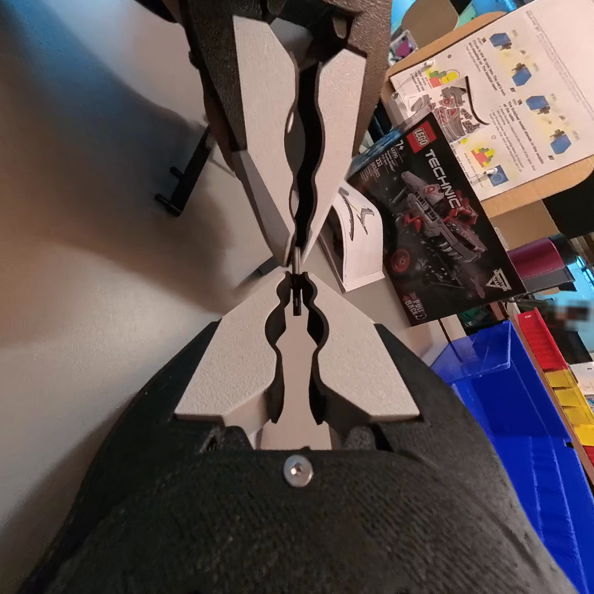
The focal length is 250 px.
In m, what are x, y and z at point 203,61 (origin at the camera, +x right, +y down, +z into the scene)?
(-0.033, -0.084, 0.089)

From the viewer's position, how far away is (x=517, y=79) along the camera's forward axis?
0.41m

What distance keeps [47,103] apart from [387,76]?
54.7cm

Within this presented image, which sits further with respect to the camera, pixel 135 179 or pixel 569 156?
pixel 569 156

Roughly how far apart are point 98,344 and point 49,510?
0.06 m

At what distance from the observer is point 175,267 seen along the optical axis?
149 mm

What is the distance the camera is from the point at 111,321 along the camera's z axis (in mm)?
117

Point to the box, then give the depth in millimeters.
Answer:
[450,218], 332 millimeters

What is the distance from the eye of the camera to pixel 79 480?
0.302 feet

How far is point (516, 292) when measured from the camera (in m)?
0.30

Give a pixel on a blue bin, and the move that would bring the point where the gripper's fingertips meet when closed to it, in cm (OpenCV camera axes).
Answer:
(514, 418), offset (39.1, 23.2, 29.5)

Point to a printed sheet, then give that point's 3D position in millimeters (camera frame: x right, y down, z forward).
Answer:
(498, 80), at (339, -364, 419)

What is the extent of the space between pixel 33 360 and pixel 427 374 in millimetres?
141

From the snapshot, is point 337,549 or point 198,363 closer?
point 337,549

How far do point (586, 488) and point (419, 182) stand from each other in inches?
17.59

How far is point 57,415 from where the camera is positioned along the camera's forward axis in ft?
0.31

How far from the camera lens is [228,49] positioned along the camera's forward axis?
0.294 ft

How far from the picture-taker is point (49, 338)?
0.10m

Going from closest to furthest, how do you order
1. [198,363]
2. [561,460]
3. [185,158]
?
[198,363]
[185,158]
[561,460]

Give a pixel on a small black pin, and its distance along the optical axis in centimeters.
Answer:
[296,295], 13.9 centimeters

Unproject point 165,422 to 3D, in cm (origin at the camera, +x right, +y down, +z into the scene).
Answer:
(-3.3, 3.1, 6.2)
